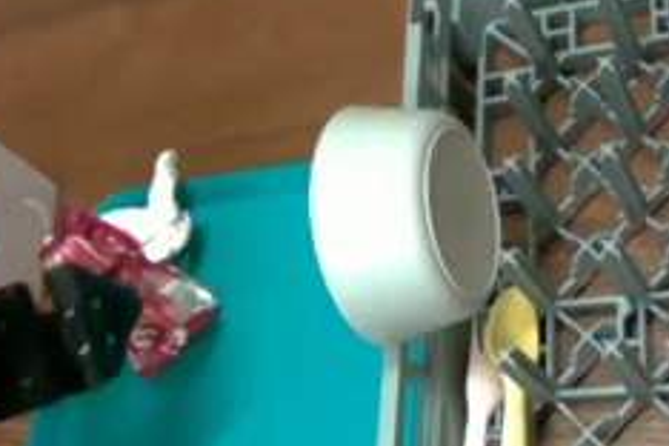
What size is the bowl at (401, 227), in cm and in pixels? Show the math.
Physical size ≈ 10.3 cm
Opposite edges: (396, 109), (413, 334)
Size in pixels = √((413 - 396)² + (334 - 109)²) = 226 px
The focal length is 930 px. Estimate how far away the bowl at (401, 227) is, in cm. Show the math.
Depth = focal length × physical size / size in pixels = 930 × 10.3 / 226 = 42.4 cm
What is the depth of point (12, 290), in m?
0.47
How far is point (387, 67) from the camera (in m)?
0.68
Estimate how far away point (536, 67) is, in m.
0.59
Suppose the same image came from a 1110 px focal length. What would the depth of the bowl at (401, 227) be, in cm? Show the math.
Depth = focal length × physical size / size in pixels = 1110 × 10.3 / 226 = 50.6 cm
